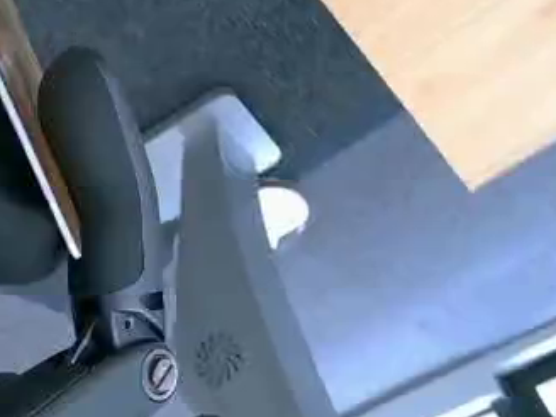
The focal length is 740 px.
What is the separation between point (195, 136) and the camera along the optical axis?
1495 mm

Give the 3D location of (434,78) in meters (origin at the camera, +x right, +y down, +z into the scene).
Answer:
(0.089, -0.077, 0.474)

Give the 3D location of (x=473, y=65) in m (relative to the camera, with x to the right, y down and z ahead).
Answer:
(0.112, -0.085, 0.479)

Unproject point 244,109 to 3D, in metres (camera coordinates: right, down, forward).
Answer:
(-0.072, -0.196, 1.492)

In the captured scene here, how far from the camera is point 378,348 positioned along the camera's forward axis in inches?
111.47

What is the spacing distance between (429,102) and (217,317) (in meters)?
0.855

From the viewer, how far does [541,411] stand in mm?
3445

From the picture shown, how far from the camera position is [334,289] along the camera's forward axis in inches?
91.79

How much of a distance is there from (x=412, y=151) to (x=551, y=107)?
52.23 inches

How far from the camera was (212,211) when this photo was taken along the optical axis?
4.569ft

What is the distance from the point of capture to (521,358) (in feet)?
10.700

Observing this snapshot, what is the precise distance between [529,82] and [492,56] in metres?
0.046

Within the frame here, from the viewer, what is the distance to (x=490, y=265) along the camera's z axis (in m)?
2.533

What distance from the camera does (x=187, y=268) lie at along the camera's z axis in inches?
53.39

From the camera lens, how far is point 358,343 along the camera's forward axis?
273.6 cm

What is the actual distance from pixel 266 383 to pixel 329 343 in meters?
1.489

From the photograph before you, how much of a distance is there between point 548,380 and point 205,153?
2.550 m

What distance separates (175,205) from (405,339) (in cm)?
148.4
